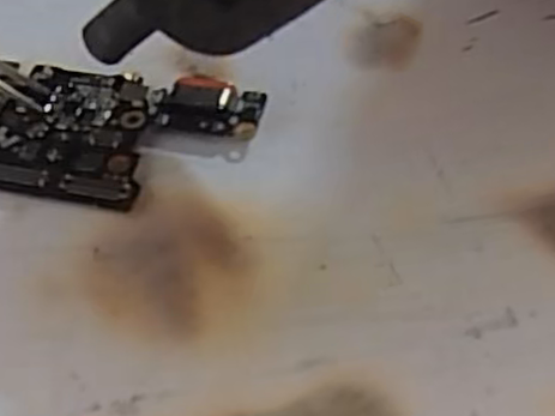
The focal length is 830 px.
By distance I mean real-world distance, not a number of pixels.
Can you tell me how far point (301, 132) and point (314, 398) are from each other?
40mm

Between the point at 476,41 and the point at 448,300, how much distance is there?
0.147 feet

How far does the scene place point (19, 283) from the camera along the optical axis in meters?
0.097

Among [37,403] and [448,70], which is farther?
[448,70]

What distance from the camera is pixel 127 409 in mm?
85

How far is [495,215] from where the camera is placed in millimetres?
101

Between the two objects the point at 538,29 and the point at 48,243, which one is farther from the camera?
the point at 538,29

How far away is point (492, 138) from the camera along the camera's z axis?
0.360ft

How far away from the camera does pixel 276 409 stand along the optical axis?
0.276 feet

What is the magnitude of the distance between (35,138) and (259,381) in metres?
0.047

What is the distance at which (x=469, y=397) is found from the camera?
8.4cm

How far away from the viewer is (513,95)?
4.52 inches

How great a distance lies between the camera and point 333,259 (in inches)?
3.83

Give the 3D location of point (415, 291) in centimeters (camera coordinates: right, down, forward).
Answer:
(1.5, 0.9, 9.4)

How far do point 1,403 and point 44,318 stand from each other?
1.1 centimetres

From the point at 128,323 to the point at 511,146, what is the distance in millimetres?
54

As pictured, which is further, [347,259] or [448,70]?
[448,70]

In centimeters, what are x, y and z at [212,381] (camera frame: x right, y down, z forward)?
(-0.7, 1.8, 8.6)

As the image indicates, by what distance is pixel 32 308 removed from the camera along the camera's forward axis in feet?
0.308

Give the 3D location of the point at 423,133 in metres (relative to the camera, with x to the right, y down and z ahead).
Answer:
(0.019, -0.010, 0.110)
